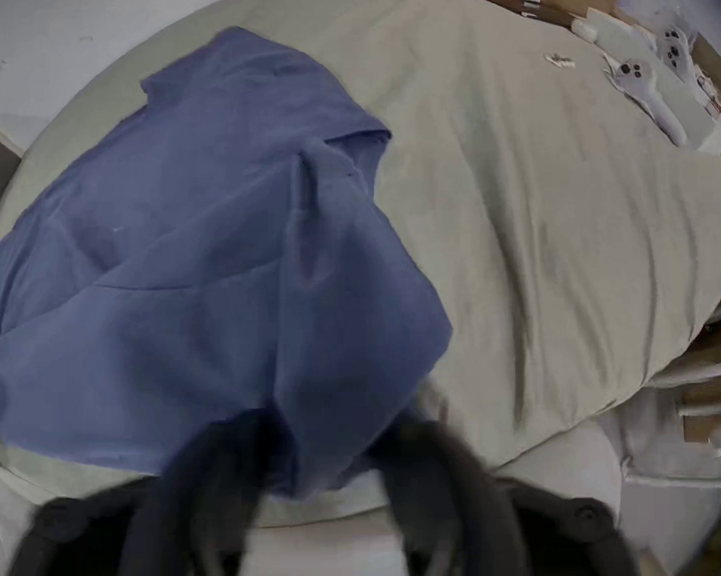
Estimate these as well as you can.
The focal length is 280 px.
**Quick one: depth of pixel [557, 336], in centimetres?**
11.4 centimetres.

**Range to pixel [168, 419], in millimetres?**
147 millimetres.

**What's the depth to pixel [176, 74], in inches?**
10.5 inches.

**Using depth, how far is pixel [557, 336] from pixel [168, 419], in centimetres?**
23.5 centimetres.

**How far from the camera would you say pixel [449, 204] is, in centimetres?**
14.1 centimetres.

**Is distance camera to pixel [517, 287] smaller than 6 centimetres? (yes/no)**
No.

